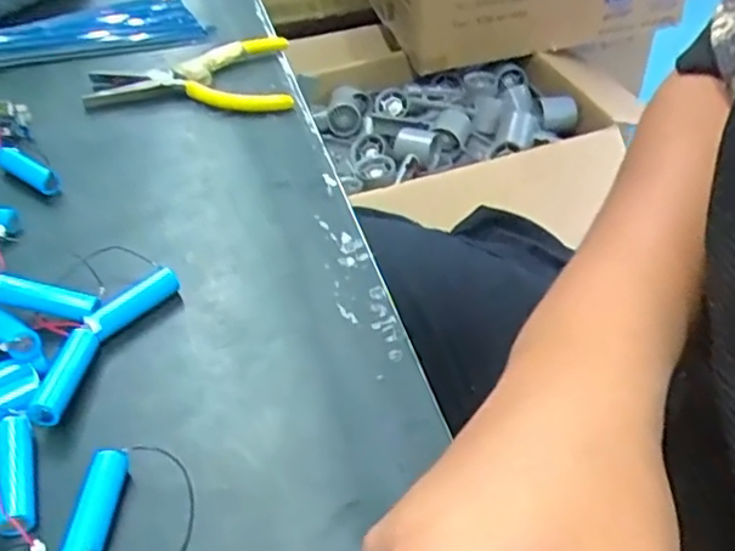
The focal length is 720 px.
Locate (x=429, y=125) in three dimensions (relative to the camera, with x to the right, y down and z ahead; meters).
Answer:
(0.099, -0.239, 1.148)

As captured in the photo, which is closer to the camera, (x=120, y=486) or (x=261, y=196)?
(x=120, y=486)

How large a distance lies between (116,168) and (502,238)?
25.5 centimetres

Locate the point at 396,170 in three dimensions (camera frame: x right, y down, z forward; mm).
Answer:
(44, -158, 1085)

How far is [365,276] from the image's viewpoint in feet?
1.260

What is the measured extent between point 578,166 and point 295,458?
0.879 m

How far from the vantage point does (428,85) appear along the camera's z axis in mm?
1257

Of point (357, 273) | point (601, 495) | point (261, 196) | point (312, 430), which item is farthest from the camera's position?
point (261, 196)

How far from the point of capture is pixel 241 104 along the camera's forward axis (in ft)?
1.677

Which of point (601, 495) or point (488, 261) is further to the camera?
point (488, 261)

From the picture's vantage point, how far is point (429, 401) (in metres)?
0.326

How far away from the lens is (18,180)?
46.0 cm

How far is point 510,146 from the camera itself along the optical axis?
1.111 m

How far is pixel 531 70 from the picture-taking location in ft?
4.043

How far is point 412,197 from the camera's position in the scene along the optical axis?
3.362 feet

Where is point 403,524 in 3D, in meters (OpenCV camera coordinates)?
(0.010, 0.069, 0.199)

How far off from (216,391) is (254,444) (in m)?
0.034

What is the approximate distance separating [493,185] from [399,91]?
12.04 inches

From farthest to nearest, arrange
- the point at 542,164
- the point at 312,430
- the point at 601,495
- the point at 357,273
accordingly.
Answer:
1. the point at 542,164
2. the point at 357,273
3. the point at 312,430
4. the point at 601,495

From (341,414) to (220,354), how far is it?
68 millimetres

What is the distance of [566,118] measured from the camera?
3.897 feet

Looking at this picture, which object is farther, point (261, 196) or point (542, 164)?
point (542, 164)

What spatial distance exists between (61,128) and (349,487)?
34.6 cm
